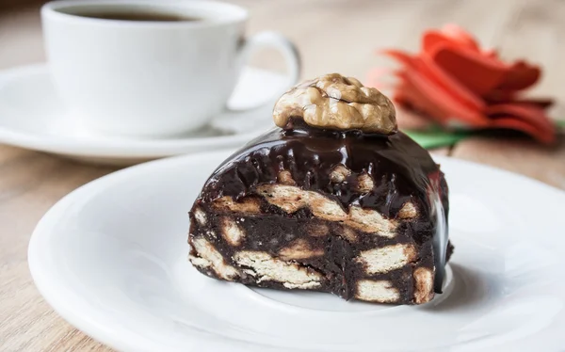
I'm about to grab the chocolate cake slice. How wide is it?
2.7 in
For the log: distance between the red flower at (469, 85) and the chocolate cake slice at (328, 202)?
7.4 in
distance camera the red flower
18.7 in
